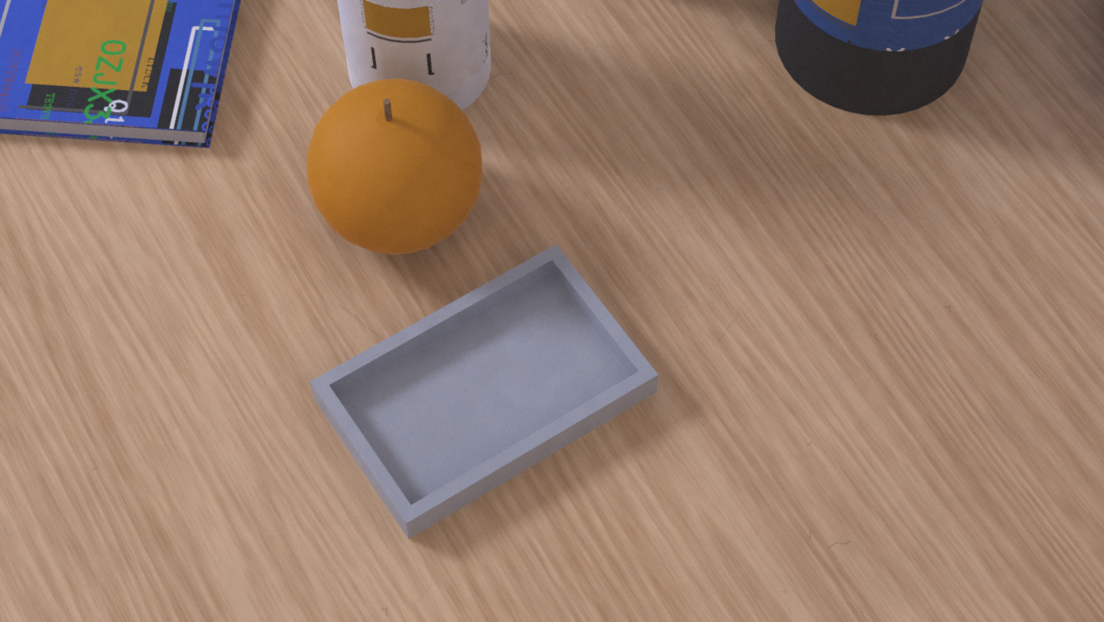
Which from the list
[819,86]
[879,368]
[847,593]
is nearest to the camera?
[847,593]

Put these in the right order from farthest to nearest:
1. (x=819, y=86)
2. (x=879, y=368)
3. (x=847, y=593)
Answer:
1. (x=819, y=86)
2. (x=879, y=368)
3. (x=847, y=593)

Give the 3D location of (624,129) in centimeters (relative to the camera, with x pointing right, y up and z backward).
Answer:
(2.8, 6.9, -76.5)

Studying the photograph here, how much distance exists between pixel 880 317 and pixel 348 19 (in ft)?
0.73

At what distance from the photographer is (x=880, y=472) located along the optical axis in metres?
0.69

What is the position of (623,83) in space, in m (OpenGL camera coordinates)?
(0.028, 0.088, -0.777)

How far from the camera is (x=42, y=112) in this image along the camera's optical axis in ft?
2.48

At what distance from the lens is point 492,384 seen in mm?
706

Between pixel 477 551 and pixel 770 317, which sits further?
pixel 770 317

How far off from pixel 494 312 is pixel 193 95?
0.486 ft

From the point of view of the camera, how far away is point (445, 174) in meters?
0.70

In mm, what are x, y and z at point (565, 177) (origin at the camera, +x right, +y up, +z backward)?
(5, 50, -754)

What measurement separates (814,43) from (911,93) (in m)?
0.04

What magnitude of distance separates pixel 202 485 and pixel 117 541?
0.03 meters

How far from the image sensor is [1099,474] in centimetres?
69.0

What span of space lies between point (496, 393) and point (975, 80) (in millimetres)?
231

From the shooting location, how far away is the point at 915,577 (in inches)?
26.42

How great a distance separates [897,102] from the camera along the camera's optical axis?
0.76 meters

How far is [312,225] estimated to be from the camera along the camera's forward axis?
0.74 meters

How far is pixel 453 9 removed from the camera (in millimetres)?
717

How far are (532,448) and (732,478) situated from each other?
0.07 metres

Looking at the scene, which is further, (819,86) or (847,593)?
(819,86)

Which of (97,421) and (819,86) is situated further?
(819,86)
